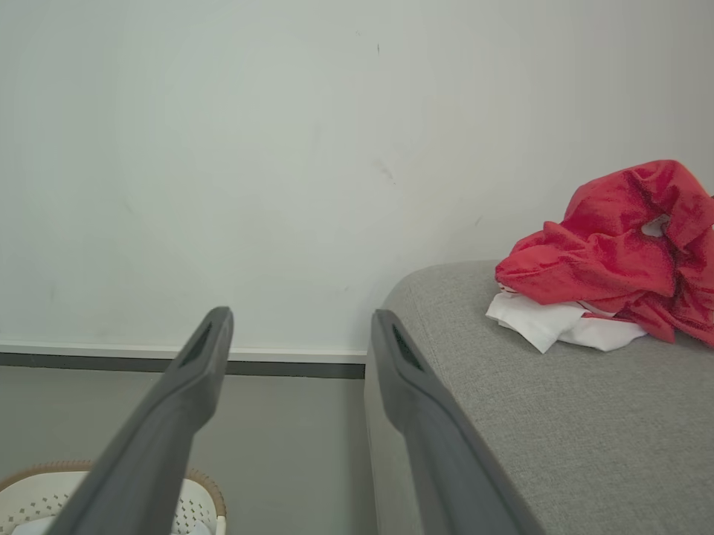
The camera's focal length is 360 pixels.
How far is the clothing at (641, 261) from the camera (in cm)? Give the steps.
Actual size ≈ 13.6 cm
Opposite edges: (624, 320), (672, 160)
Apparent size = √((672 - 624)² + (320 - 160)²) = 167 px
Depth = focal length · actual size / apparent size = 360 · 13.6 / 167 = 29.3 cm
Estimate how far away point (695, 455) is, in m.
0.204
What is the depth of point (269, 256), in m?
0.648
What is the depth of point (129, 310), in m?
0.726
